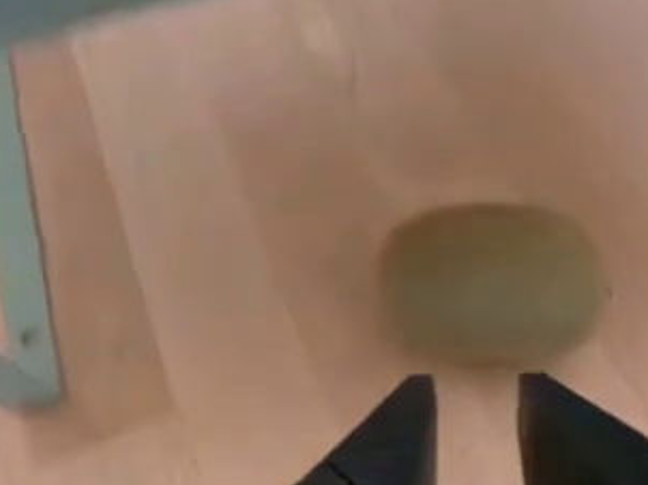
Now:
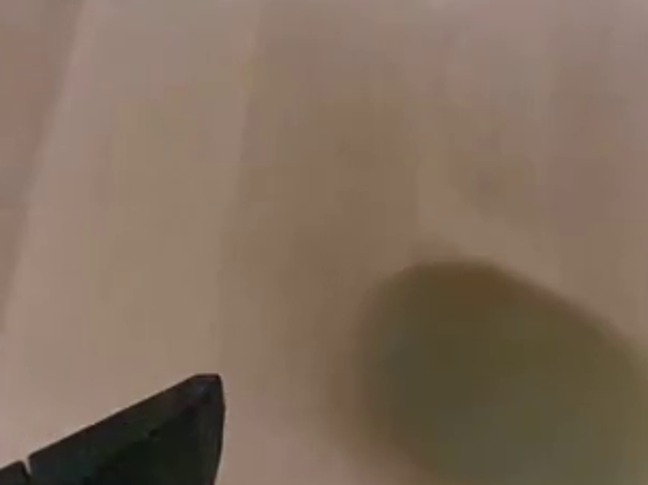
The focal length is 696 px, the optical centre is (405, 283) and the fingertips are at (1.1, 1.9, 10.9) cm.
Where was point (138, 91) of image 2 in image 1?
[176, 224]
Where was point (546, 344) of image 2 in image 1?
[502, 236]
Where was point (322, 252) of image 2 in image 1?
[335, 256]
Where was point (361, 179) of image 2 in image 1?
[337, 199]
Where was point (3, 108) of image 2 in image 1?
[107, 281]
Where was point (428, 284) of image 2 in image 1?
[408, 238]
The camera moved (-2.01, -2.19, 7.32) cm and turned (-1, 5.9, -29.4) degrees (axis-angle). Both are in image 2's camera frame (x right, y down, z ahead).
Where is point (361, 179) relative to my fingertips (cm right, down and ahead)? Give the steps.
Same point in image 1: (337, 199)
Lens distortion: small
With the camera's turn undone = (337, 199) rotated by (1, -5.9, 29.4) degrees = (321, 145)
Disparity in x = 321 - 361 = -40 px
Pixels from centre = 321 - 405 = -84 px
Depth = (focal length · move right - pixels from centre · move ahead) / disparity = (696 · (-2.01) - (-84) · 7.32) / (-40) = (-1398.96 - (-614.88)) / (-40) = -784.08 / (-40) = 19.6 cm
Right of the camera = (x - centre x) · depth / focal length = (361 - 405) · 19.6 / 696 = -1.2 cm
Down from the camera = (y - centre y) · depth / focal length = (179 - 283) · 19.6 / 696 = -2.9 cm
Offset = (right, down, depth) - fingertips = (-1.2, -2.9, 19.6) - (1.1, 1.9, 10.9) = (-2.3, -4.8, 8.7) cm
Would closing now pinch that exact spot? no
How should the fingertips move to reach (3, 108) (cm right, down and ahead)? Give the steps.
Same point in image 1: (107, 281)
Lens distortion: small
With the camera's turn undone = (107, 281) rotated by (1, -5.9, 29.4) degrees = (66, 97)
Disparity in x = 66 - 3 = 63 px
Pixels from centre = 66 - 405 = -339 px
Depth = (focal length · move right - pixels from centre · move ahead) / disparity = (696 · (-2.01) - (-339) · 7.32) / 63 = (-1398.96 - (-2481.48)) / 63 = 1082.52 / 63 = 17.2 cm
Right of the camera ≈ -10.1 cm
Down from the camera ≈ -4.4 cm
Offset = (right, down, depth) - fingertips = (-10.1, -4.4, 17.2) - (1.1, 1.9, 10.9) = (-11.2, -6.3, 6.3) cm
Would closing now pinch that exact spot? no
